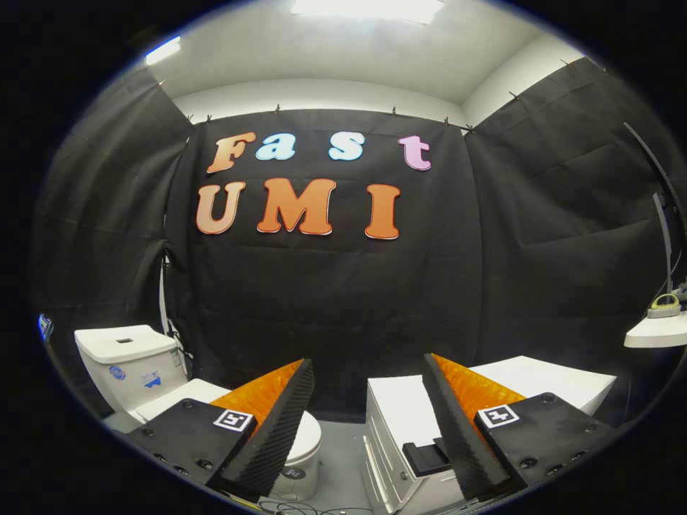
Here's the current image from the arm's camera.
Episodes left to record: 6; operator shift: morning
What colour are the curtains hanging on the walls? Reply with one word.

Black

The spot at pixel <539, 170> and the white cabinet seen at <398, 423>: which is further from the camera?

spot at pixel <539, 170>

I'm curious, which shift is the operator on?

The operator is on the morning shift.

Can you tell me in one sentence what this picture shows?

A wide-angle view past two gripper fingers shows a dark-draped room with a toilet, a white cabinet and large letters spelling "Fast UMI" on the back wall.

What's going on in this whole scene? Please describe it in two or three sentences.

A fisheye camera looks out over a gripper with two dark and orange fingers into a room hung with black fabric. Colourful letters reading "Fast UMI" are fixed to the back wall, and bright lights shine from the ceiling. Below, a white toilet stands on the left, with a white cabinet and other white furnishings to its right.

